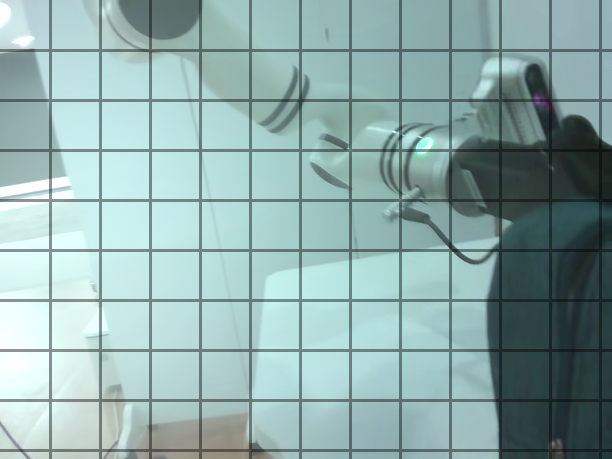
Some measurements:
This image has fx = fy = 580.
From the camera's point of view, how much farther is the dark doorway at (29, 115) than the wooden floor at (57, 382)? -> about 7.2 feet
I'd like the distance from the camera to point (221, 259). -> about 5.2 feet
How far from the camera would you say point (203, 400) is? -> about 5.7 feet
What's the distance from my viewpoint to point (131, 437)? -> about 5.9 feet
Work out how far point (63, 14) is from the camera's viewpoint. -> about 4.7 feet
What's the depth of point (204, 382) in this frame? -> about 5.6 feet
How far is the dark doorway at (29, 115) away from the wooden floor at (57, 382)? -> about 9.6 feet
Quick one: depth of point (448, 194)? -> about 1.2 feet
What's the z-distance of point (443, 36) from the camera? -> about 4.6 feet
